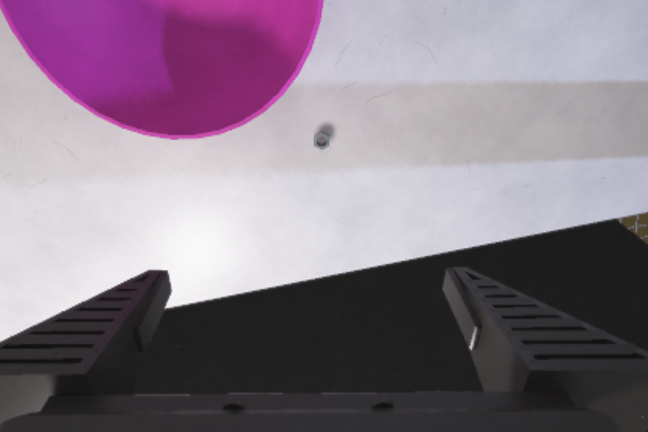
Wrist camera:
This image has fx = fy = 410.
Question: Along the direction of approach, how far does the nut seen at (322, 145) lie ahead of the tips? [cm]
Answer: 19.7 centimetres.

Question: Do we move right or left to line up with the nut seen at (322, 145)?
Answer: Right.

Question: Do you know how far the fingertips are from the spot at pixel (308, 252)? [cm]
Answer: 24.0 centimetres.

